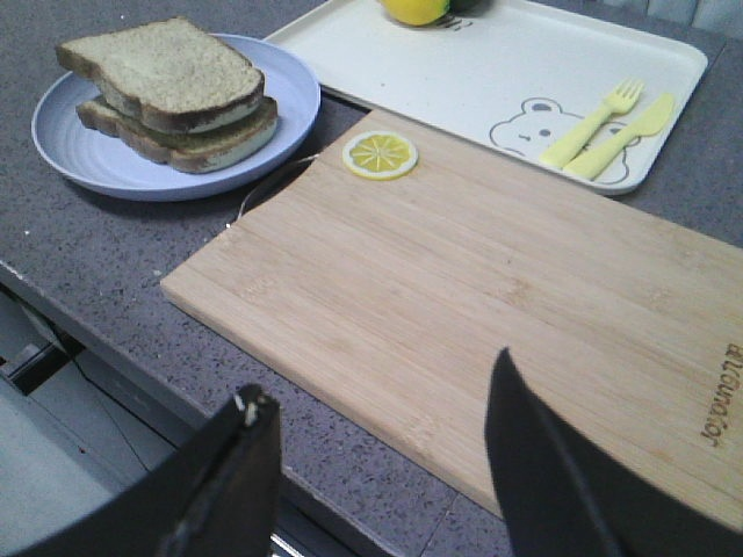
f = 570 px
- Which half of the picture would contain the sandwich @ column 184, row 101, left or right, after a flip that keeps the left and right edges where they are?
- Left.
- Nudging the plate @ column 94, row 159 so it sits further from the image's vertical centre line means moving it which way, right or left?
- Left.
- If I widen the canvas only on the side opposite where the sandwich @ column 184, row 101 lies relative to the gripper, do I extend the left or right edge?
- Right.
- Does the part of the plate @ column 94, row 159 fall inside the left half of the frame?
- Yes.
